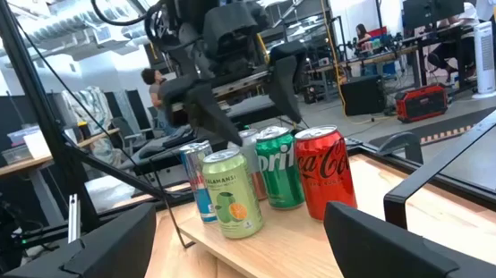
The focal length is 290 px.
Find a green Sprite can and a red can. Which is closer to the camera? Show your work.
Green Sprite can: at (280, 170), depth ≈ 44.1 cm
Red can: at (325, 170), depth ≈ 36.6 cm
Depths: 36.6 < 44.1
Closer to the camera: red can
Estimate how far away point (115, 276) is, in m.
0.07
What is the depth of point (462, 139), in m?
0.19
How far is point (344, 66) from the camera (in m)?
4.51
